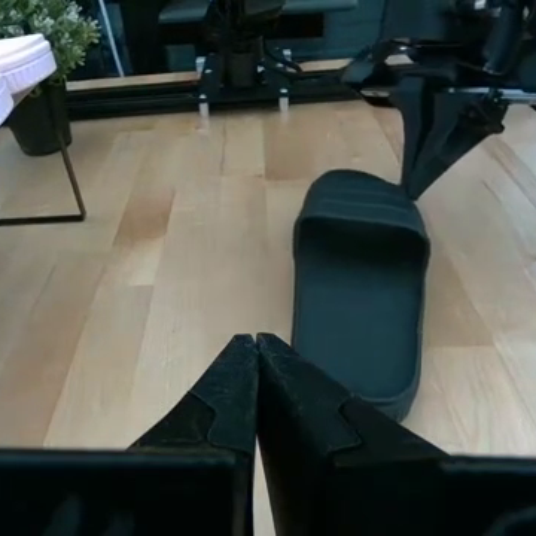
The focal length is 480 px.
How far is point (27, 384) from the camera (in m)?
0.327
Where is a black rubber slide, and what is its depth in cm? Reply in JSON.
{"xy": [361, 238], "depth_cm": 34.8}
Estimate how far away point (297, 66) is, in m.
0.697
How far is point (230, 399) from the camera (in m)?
0.071
